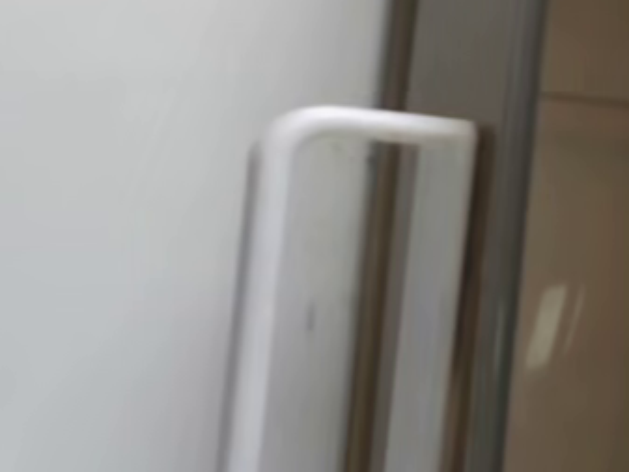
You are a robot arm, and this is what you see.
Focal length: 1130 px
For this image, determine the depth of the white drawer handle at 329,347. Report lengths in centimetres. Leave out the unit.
25.5
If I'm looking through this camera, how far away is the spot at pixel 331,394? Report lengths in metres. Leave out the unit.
0.256
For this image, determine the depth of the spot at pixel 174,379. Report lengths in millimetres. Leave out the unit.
253
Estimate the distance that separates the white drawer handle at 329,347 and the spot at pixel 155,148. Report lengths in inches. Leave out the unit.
2.3
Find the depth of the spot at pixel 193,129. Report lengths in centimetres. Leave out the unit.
24.8
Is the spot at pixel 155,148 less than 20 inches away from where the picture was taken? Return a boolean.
true
